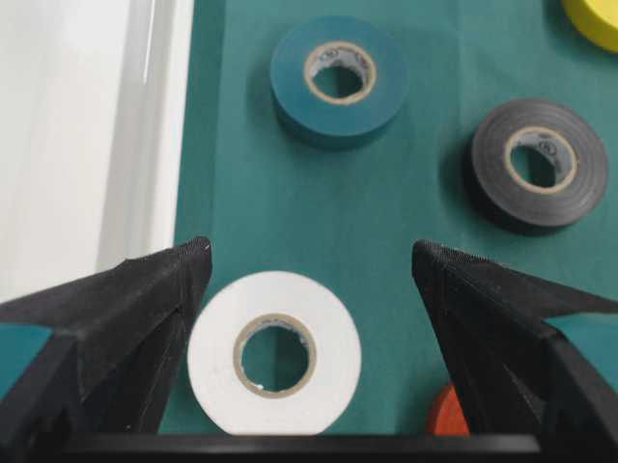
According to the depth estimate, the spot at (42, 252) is 0.292 metres from the camera.
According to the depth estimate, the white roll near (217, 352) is 0.266 metres from the camera.
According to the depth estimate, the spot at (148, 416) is 0.125 metres from the camera.
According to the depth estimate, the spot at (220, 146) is 0.319 metres from the camera.
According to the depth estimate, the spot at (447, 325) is 0.142 metres from the camera.
